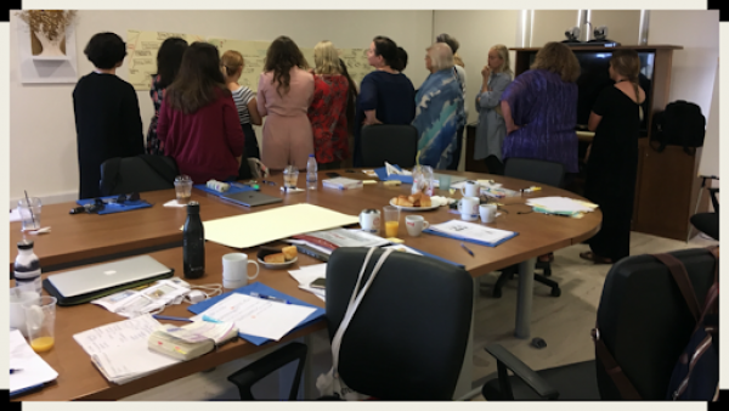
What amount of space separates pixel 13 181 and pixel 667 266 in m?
4.86

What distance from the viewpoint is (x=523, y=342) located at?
3.08m

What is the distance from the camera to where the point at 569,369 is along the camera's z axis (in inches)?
72.7

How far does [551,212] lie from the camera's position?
267 centimetres

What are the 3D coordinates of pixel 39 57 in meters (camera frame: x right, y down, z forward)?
(-2.60, -1.18, 4.42)

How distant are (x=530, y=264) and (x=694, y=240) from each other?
2.79 metres

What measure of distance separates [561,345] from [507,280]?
878 millimetres

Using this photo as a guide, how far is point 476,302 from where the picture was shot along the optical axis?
360cm

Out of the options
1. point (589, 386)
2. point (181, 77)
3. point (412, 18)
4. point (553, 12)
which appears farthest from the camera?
point (412, 18)

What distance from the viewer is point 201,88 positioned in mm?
3105

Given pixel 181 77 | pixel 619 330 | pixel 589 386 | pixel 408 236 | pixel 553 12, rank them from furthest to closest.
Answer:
pixel 553 12, pixel 181 77, pixel 408 236, pixel 589 386, pixel 619 330

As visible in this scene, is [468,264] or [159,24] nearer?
[468,264]

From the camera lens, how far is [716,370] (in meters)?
1.29

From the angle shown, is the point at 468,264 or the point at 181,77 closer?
the point at 468,264

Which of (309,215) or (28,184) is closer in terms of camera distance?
(309,215)

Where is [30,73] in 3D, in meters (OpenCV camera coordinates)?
(-2.67, -1.06, 4.43)

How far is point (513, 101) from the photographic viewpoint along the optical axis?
3.96 m

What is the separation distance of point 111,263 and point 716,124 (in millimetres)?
4195

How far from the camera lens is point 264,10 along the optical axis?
575cm

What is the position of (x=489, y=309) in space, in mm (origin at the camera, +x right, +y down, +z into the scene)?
(788, 657, 3498)

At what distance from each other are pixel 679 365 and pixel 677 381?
42 millimetres

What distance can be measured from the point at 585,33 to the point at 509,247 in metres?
4.33

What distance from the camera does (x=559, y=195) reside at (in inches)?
121
